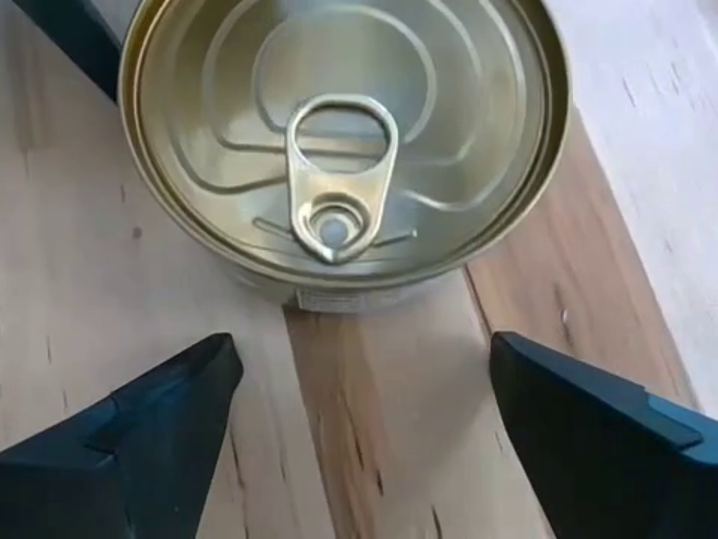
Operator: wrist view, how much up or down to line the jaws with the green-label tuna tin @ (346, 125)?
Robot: 0.050 m up.
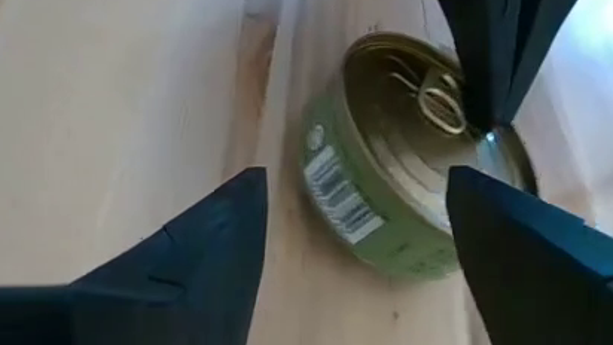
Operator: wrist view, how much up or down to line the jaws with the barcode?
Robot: 0.027 m down.
